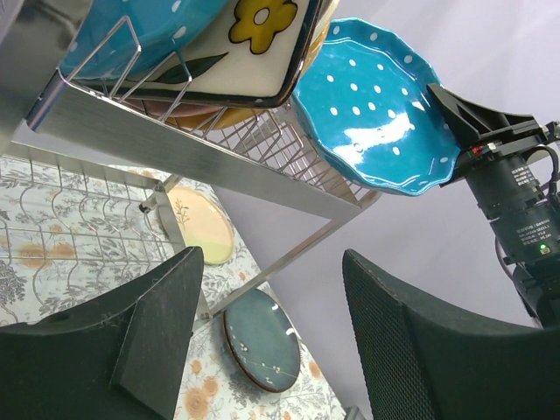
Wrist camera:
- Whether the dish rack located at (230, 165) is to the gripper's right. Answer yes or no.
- no
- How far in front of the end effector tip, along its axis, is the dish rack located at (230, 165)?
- 3.4 inches
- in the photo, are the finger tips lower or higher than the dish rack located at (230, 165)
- lower
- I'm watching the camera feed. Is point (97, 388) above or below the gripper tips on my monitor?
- below
